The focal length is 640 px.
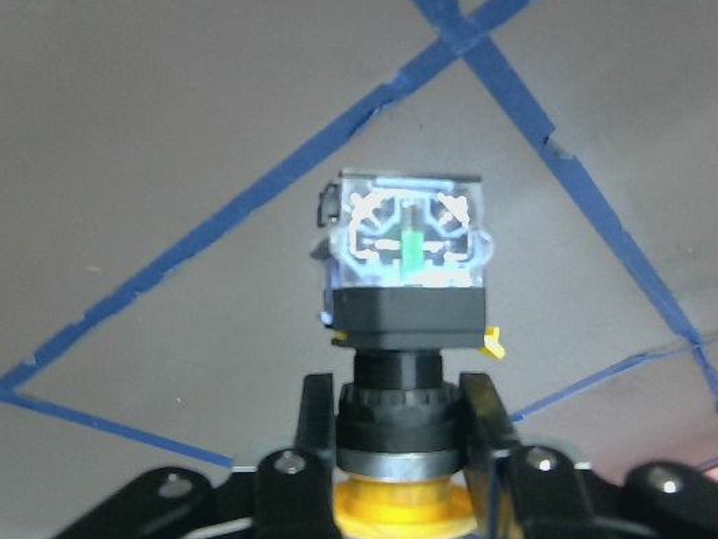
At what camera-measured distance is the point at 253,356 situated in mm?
287

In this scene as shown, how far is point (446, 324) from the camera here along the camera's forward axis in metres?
0.14

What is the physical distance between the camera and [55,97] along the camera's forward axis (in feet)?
0.57

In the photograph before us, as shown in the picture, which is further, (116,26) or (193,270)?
(193,270)

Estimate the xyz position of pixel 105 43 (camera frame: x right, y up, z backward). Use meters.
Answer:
(-0.067, 0.060, -0.166)

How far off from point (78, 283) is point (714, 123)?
9.34 inches

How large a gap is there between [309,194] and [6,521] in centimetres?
28.6

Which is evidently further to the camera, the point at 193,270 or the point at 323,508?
the point at 193,270

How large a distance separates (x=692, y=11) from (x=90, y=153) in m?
0.19

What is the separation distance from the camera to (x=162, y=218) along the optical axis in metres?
0.21

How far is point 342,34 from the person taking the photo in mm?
177

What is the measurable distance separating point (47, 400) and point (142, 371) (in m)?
0.04

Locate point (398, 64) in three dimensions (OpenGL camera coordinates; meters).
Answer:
(0.012, 0.060, -0.188)

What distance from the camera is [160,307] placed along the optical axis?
0.25 m

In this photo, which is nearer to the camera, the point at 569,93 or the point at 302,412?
the point at 302,412

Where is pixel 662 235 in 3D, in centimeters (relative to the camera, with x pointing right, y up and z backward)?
(13.0, 1.4, -27.5)

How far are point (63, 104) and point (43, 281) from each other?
7.7cm

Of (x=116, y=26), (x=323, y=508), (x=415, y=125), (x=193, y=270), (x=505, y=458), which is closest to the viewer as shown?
(x=323, y=508)

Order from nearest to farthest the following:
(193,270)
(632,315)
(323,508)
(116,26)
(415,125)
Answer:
(323,508) < (116,26) < (415,125) < (193,270) < (632,315)

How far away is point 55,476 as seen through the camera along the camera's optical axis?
33.4 centimetres

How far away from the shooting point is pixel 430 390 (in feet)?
0.45

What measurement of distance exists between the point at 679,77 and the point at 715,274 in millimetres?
132

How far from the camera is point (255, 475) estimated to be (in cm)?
10.9
